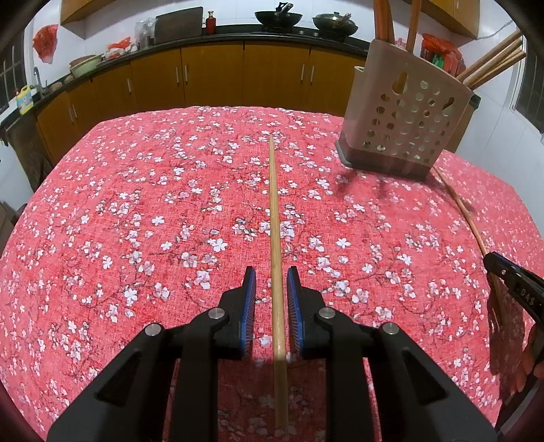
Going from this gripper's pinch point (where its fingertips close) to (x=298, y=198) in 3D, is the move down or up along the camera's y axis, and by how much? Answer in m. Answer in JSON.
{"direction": "up", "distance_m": 0.054}

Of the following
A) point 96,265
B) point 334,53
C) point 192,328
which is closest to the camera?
point 192,328

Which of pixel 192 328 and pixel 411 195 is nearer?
pixel 192 328

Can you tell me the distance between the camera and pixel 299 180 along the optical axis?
19.4cm

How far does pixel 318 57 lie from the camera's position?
3.036 ft

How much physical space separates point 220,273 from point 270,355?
0.196ft

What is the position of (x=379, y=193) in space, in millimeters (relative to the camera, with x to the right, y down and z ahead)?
(109, -28, 192)

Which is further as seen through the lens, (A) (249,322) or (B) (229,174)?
(B) (229,174)

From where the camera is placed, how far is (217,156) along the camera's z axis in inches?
8.25

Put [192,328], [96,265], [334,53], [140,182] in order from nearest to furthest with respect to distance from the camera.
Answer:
[192,328], [96,265], [140,182], [334,53]

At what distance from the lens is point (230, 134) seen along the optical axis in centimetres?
23.9

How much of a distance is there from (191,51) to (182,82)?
214 mm

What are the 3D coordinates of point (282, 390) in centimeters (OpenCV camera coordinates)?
(0.5, 8.5, 8.0)

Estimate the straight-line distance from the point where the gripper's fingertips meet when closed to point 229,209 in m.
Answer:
0.064

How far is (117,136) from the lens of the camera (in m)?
0.242

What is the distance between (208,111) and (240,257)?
0.846 ft

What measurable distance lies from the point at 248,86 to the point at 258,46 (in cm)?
27.4

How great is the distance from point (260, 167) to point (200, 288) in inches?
5.03

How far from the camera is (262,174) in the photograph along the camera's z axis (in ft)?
0.638

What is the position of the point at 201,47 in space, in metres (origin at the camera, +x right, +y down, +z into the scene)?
(-0.403, -0.994, 0.840)

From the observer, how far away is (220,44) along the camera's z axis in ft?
2.764

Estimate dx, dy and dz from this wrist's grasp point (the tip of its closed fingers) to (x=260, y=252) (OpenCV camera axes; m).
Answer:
(-0.007, -0.013, 0.011)

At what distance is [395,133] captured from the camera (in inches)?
7.01

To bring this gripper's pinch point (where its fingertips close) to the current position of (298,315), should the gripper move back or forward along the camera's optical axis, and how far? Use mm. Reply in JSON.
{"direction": "back", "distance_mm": 55}

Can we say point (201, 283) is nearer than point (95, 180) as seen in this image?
Yes

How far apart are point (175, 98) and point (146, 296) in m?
1.385

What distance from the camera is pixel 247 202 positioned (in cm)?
17.0
